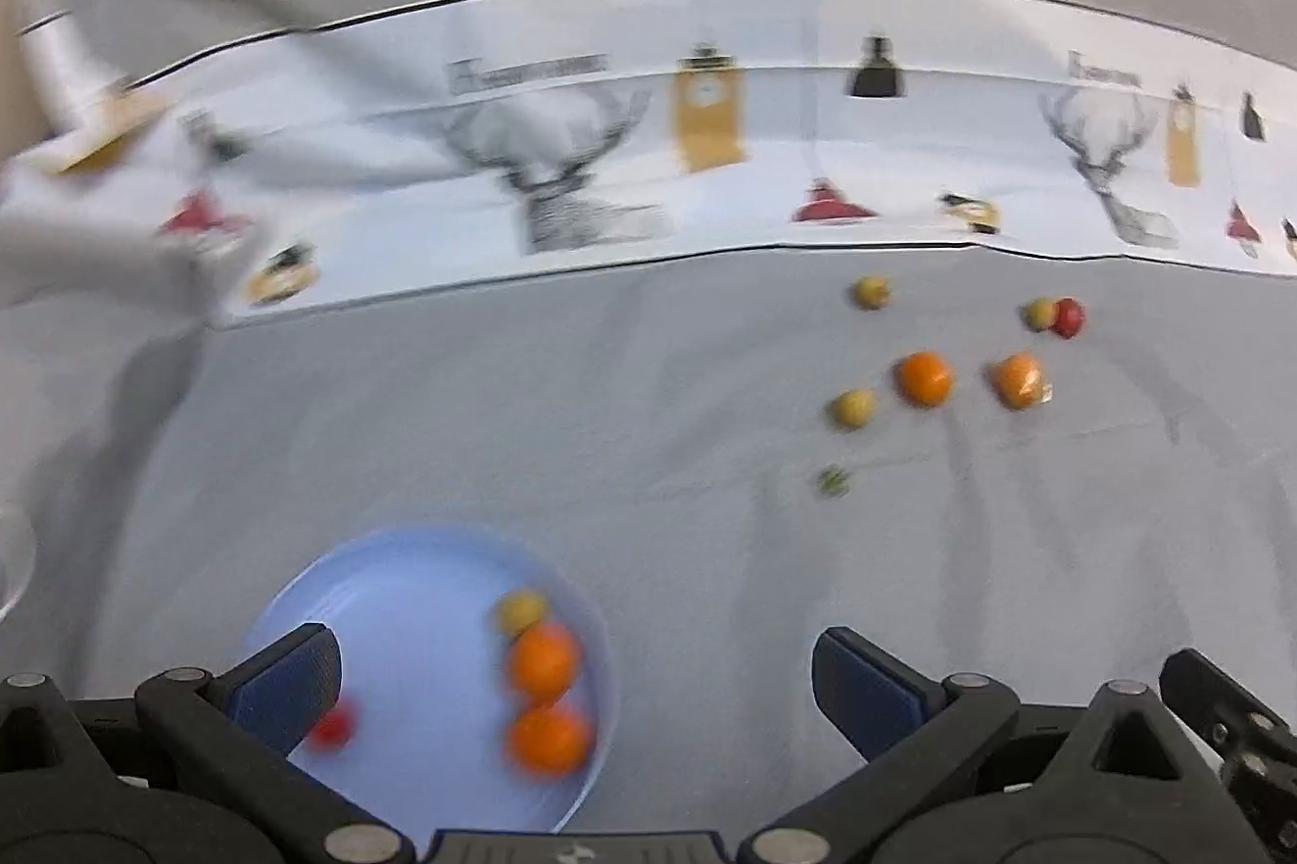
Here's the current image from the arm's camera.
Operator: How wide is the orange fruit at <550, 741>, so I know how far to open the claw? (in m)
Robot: about 0.041 m
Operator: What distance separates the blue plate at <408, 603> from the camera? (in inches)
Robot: about 15.4 in
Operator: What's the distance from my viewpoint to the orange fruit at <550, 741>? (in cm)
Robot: about 32.7 cm
